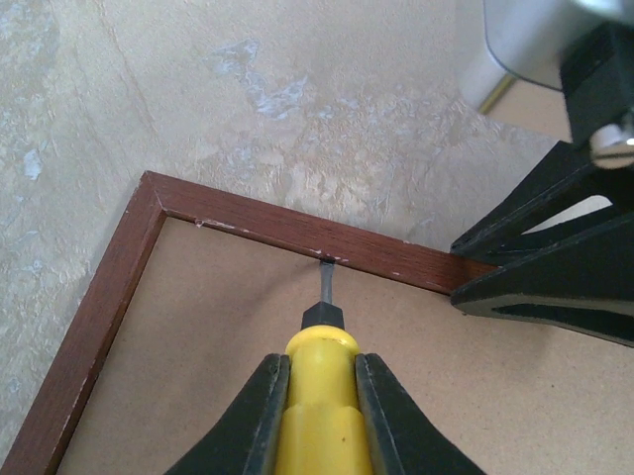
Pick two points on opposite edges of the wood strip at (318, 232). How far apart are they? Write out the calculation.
Actual size ≈ 1.6 cm
Endpoints: (312, 256), (322, 219)
Size in pixels = √((322 - 312)² + (256 - 219)²) = 38 px
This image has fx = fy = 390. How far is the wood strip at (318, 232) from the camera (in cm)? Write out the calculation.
Depth = focal length · actual size / size in pixels = 390 · 1.6 / 38 = 16.4 cm
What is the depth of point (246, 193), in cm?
18.2
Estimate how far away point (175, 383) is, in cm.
15.5
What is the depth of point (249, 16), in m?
0.214
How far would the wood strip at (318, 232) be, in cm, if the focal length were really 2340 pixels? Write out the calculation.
Depth = focal length · actual size / size in pixels = 2340 · 1.6 / 38 = 98.5 cm
